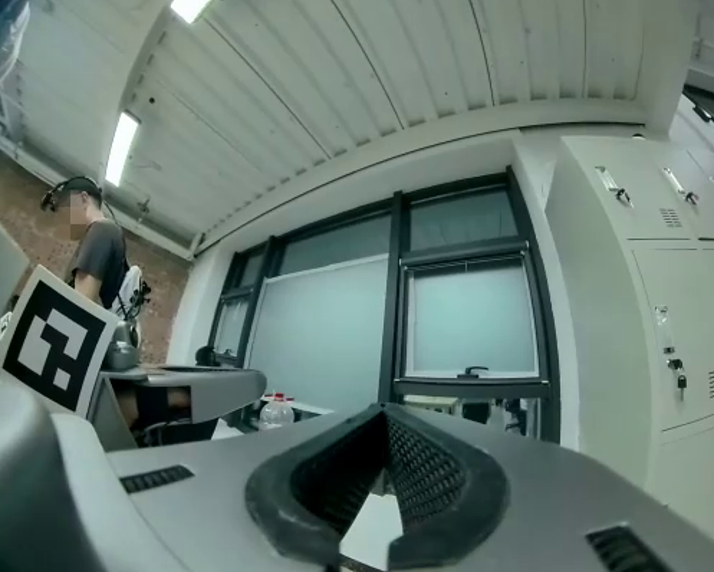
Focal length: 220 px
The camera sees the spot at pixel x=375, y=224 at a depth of 1.98m.
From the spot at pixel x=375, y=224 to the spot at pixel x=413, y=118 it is 0.97m.
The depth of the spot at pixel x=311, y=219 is 2.32m.
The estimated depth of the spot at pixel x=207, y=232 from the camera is 3.25m.
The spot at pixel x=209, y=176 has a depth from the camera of 2.17m.
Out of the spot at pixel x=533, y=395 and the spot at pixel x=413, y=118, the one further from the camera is the spot at pixel x=413, y=118.
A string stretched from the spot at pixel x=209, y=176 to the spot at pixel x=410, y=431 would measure 3.04m.
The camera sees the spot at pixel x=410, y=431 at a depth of 0.08m.
